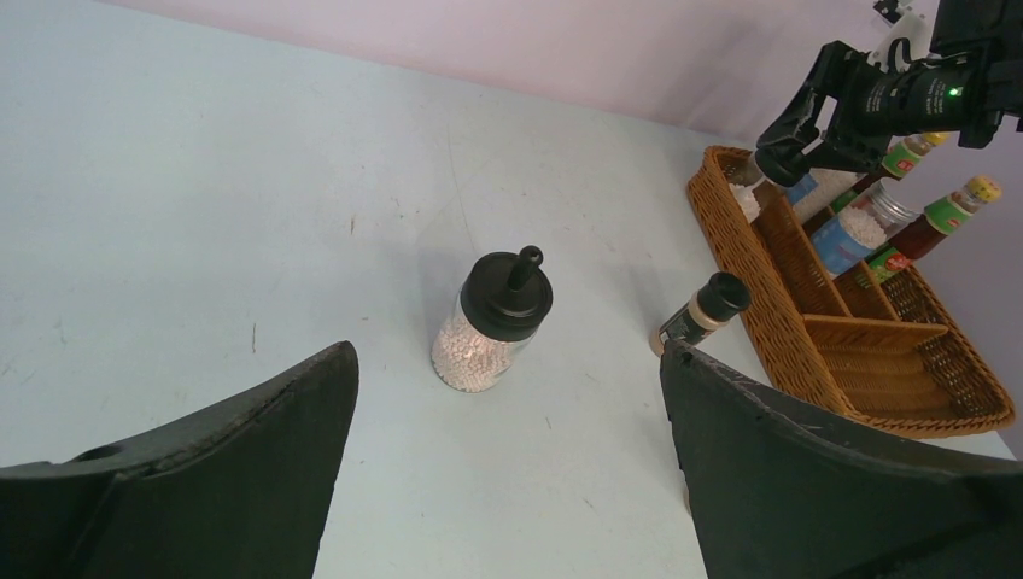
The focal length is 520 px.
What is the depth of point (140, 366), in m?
0.35
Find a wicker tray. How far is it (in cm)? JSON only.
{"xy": [864, 350], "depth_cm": 63.6}
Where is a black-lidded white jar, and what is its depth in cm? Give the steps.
Location: (506, 294)
Edge pixels: (458, 294), (530, 339)
Span in the image = sqrt((530 - 458)^2 + (339 - 294)^2) = 85 px
Actual span ≈ 5.8 cm
Depth = focal length * actual span / span in the image = 520 * 5.8 / 85 = 35.5 cm
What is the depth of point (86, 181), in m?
0.41
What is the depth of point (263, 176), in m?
0.47
